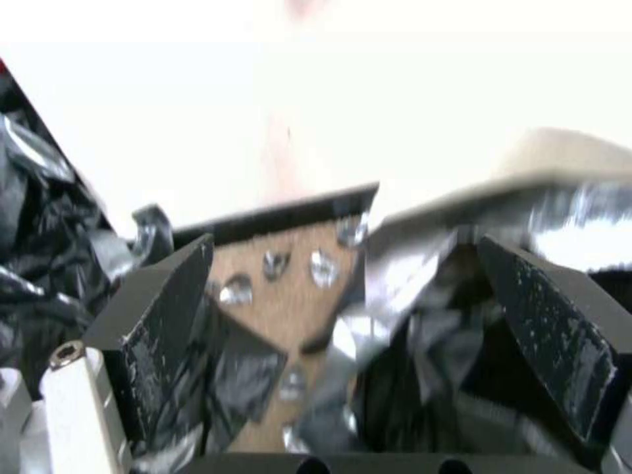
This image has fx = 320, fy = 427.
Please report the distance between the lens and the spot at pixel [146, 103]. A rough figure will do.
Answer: 49 cm
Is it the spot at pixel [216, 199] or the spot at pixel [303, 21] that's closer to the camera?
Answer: the spot at pixel [303, 21]
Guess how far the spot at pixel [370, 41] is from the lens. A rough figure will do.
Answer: 46 cm
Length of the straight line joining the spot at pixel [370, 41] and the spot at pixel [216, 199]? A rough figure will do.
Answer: 34 cm
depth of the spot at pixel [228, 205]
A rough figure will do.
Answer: 62 cm
